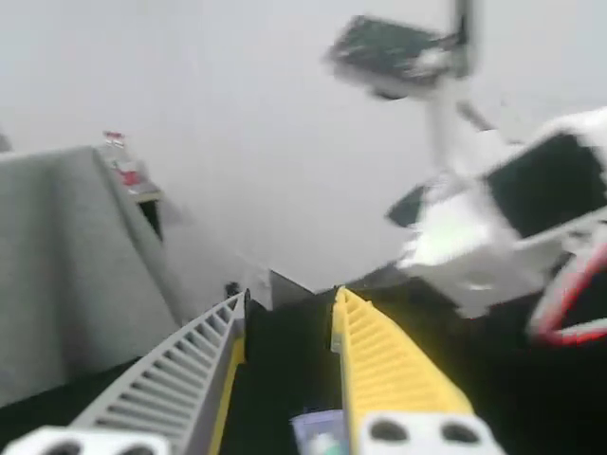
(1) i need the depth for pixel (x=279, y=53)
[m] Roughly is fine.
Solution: 1.2
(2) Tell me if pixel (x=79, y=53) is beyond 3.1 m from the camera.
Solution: no
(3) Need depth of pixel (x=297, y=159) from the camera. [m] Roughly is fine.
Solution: 1.3
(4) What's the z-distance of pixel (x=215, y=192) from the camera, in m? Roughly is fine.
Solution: 1.8
